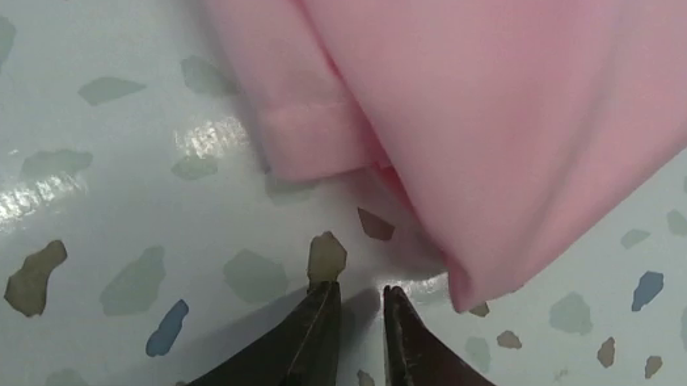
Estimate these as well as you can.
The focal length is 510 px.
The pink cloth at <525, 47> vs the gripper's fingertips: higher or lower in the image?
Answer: higher
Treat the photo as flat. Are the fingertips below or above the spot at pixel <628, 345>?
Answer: above
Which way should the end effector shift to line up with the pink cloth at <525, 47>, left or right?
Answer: right
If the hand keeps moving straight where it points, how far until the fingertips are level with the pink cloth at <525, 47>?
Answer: approx. 46 mm
